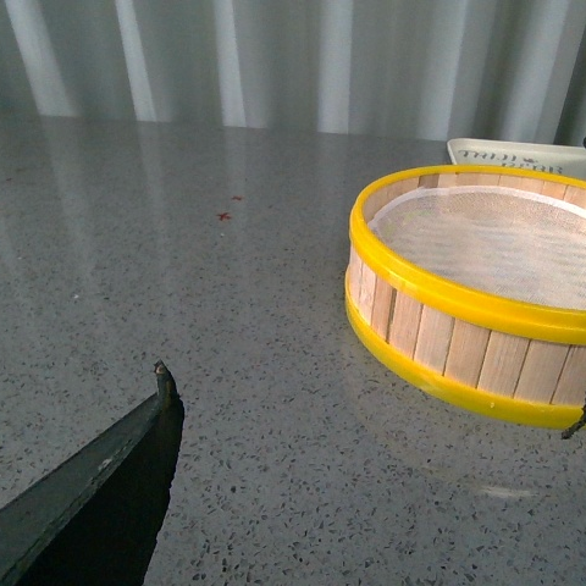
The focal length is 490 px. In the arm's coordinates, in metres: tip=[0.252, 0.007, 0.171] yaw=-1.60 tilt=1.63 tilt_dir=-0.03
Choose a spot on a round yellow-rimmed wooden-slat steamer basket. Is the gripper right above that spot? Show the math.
Round yellow-rimmed wooden-slat steamer basket: pixel (515, 360)
Spot straight below the gripper: below the picture
Gap right in the picture: about 0.077 m
Gap up in the picture: about 0.109 m
Picture right, in the arm's axes = (cos(yaw), sin(yaw)) = (cos(-1.60), sin(-1.60)) = (-0.029, -1.000)
Picture up, in the arm's axes = (-sin(yaw), cos(yaw)) = (1.000, -0.029)
Move = gap right * picture right + gap up * picture up = 0.077 * (-0.029, -1.000) + 0.109 * (1.000, -0.029) = (0.107, -0.080) m
New position = tip + move = (0.252, 0.007) + (0.107, -0.080) = (0.359, -0.073) m
Distance to move = sqrt(0.107^2 + (-0.080)^2) = 0.134 m
Lined up (within 0.02 m)? 0.134 >= 0.02, so no
